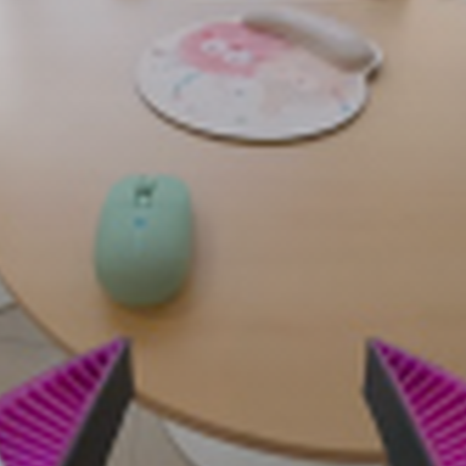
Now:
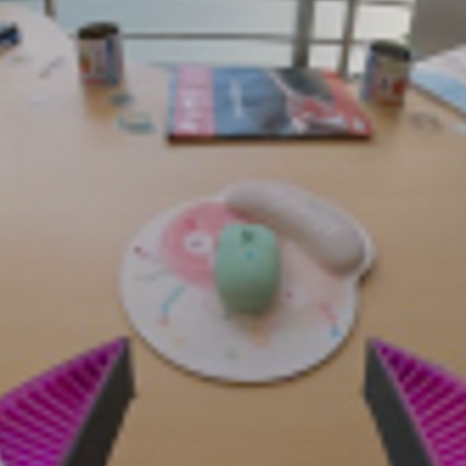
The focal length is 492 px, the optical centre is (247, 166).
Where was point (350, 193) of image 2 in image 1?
[361, 24]
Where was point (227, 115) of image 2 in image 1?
out of view
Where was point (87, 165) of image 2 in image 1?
[112, 5]
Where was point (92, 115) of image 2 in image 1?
out of view
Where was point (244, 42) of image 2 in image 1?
out of view
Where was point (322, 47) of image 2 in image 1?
out of view
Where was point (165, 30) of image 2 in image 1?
out of view
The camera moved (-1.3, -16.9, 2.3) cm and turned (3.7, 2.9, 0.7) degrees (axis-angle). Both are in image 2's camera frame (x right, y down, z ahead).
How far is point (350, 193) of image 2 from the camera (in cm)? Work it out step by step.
In image 1: (361, 24)
Lens distortion: too large to triangulate
Depth by eye ≈ 56.6 cm
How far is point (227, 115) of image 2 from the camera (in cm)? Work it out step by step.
In image 1: out of view, so can't triangulate
Depth by eye ≈ 67.6 cm
